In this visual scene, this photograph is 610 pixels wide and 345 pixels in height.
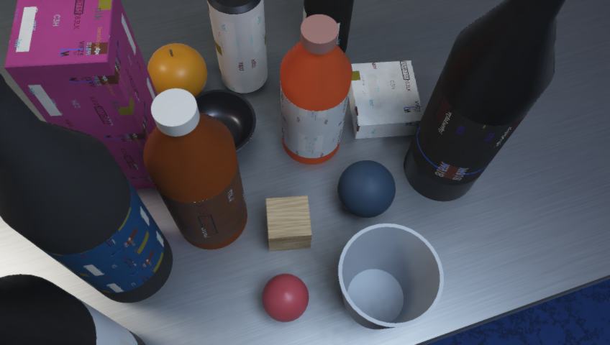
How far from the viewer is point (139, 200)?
39.8cm

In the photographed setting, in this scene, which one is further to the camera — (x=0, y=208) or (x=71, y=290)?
(x=71, y=290)

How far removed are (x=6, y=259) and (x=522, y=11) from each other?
1.619ft

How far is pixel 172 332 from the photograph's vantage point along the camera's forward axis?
47.5 centimetres

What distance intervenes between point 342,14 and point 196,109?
0.836 ft

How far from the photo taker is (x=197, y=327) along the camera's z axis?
47.8cm

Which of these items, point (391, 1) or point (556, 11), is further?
point (391, 1)

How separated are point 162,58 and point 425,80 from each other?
0.296 m

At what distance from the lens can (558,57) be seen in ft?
2.064

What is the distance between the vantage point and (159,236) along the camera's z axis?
17.86 inches

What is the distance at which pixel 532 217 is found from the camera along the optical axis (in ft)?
1.757

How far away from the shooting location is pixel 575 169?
56.1cm

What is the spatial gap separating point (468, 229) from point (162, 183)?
1.016 ft

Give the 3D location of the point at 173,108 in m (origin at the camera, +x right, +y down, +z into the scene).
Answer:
(-0.087, -0.042, 0.347)

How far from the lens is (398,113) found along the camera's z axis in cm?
55.2

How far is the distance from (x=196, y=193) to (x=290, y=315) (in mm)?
142

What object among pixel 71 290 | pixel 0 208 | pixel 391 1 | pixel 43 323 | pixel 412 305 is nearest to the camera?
pixel 43 323

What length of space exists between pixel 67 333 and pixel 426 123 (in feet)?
1.072

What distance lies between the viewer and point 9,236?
20.10 inches

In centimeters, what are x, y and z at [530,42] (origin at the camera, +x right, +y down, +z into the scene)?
(14.9, -8.6, 34.4)

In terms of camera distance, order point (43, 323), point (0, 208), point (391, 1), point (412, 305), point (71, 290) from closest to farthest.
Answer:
point (43, 323) → point (0, 208) → point (412, 305) → point (71, 290) → point (391, 1)

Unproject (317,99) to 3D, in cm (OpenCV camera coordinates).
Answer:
(1.1, -6.2, 44.6)
